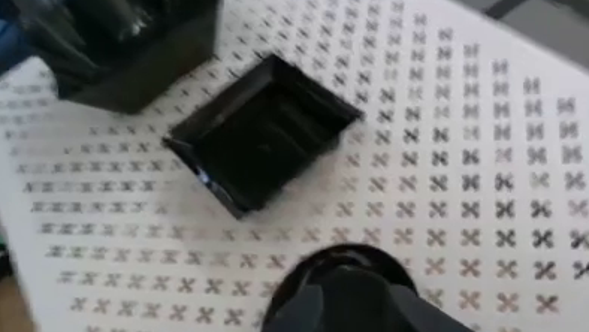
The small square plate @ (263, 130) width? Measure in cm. 6.0 cm
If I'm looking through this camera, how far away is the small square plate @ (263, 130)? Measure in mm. 199 mm
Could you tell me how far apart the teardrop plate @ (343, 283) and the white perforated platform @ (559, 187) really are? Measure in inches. 3.2 in
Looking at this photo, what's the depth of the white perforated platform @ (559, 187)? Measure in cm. 16.4 cm
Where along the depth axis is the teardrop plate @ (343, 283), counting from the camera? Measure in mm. 149 mm
